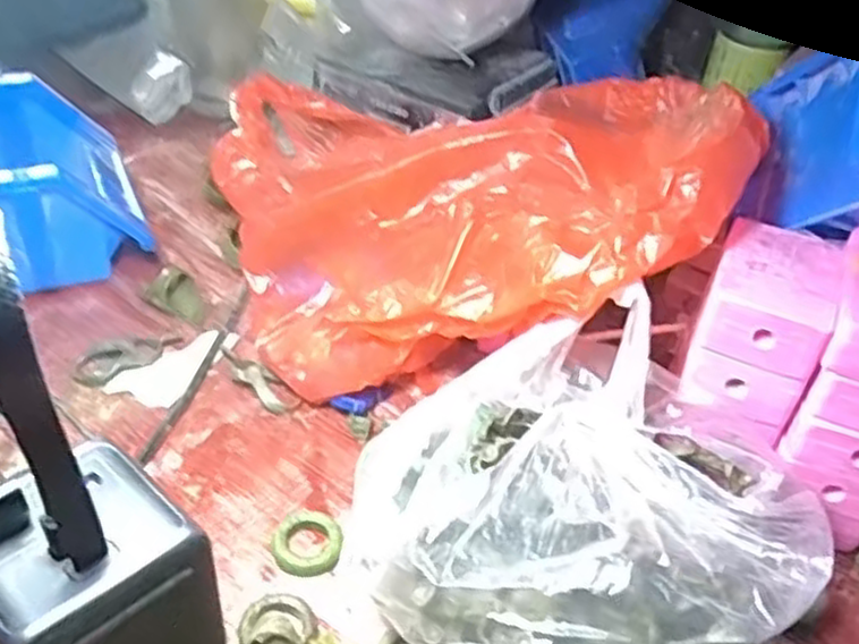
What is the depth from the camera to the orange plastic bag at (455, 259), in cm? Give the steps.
Opposite edges: (212, 151), (767, 151)
True size across the view ≈ 28.3 cm
Size in the image = 767 − 212 = 555 px
Focal length ≈ 840 px
Depth = focal length × true size / size in the image = 840 × 28.3 / 555 = 42.8 cm
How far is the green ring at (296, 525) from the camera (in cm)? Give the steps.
Opposite edges: (270, 543), (342, 543)
True size across the view ≈ 3.2 cm
Size in the image = 342 − 270 = 72 px
Depth = focal length × true size / size in the image = 840 × 3.2 / 72 = 37.3 cm
